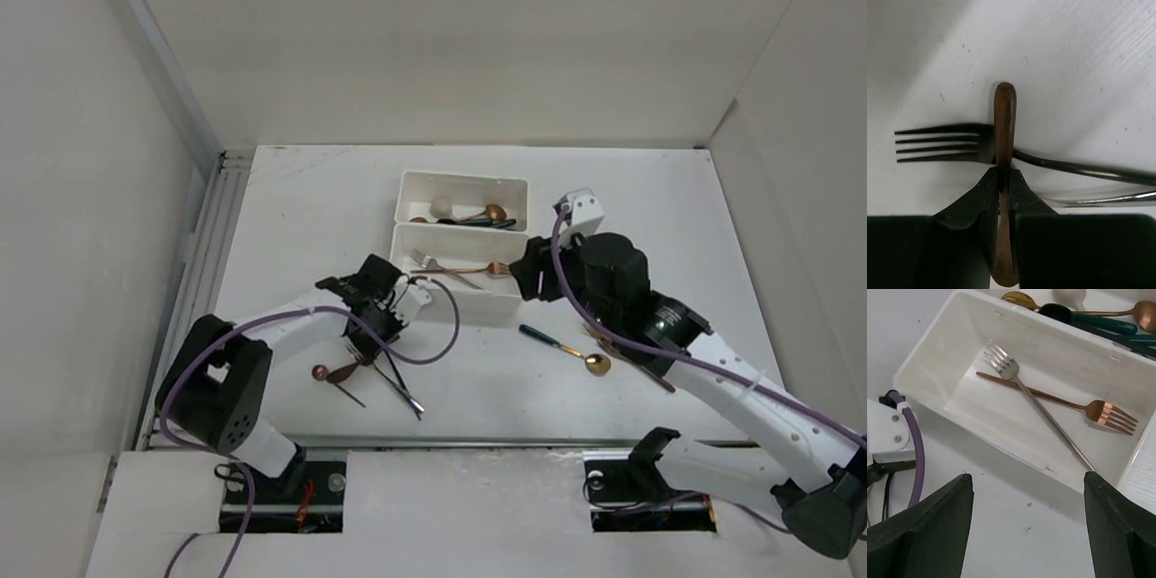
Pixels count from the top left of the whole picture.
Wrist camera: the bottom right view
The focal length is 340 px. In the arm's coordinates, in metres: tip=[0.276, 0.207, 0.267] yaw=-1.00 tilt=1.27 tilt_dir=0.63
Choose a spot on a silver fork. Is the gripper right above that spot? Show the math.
Silver fork: at (1021, 387)
Spot straight below the gripper: (1074, 537)
Gap right in the image: about -0.055 m
Gap up in the image: about 0.179 m
Image right, in the arm's axes = (cos(yaw), sin(yaw)) = (cos(-1.00), sin(-1.00)) = (0.540, -0.841)
Image up, in the arm's axes = (-sin(yaw), cos(yaw)) = (0.841, 0.540)
Move = gap right * image right + gap up * image up = -0.055 * (0.540, -0.841) + 0.179 * (0.841, 0.540) = (0.121, 0.143) m
Target = tip + move = (0.276, 0.207) + (0.121, 0.143) = (0.397, 0.350) m
Distance to move = sqrt(0.121^2 + 0.143^2) = 0.187 m
Lined up (within 0.02 m)? 0.187 >= 0.02, so no
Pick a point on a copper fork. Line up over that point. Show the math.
Copper fork: at (1110, 414)
Spot straight below the gripper: (1074, 537)
Gap right in the image: about 0.050 m
Gap up in the image: about 0.135 m
Image right, in the arm's axes = (cos(yaw), sin(yaw)) = (cos(-1.00), sin(-1.00)) = (0.540, -0.841)
Image up, in the arm's axes = (-sin(yaw), cos(yaw)) = (0.841, 0.540)
Move = gap right * image right + gap up * image up = 0.050 * (0.540, -0.841) + 0.135 * (0.841, 0.540) = (0.141, 0.031) m
Target = tip + move = (0.276, 0.207) + (0.141, 0.031) = (0.417, 0.238) m
Distance to move = sqrt(0.141^2 + 0.031^2) = 0.144 m
Lined up already (within 0.02 m)? 0.144 >= 0.02, so no
